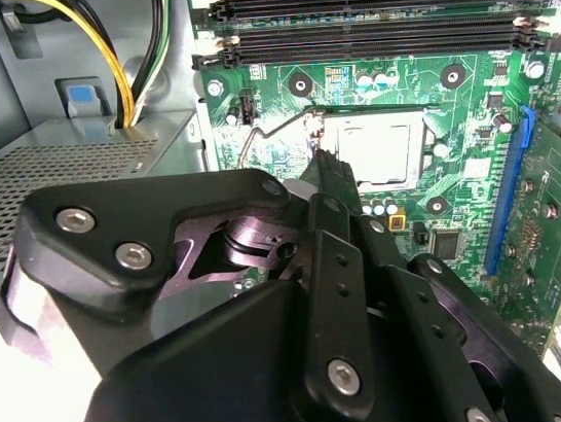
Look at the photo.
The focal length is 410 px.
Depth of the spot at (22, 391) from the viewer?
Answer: 11.6 centimetres
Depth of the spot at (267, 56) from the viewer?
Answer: 19.5 centimetres
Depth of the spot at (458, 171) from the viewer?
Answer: 22.4 centimetres
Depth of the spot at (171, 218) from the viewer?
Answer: 8.6 centimetres
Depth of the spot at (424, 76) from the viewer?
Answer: 19.7 centimetres
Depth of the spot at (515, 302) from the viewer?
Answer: 22.0 centimetres
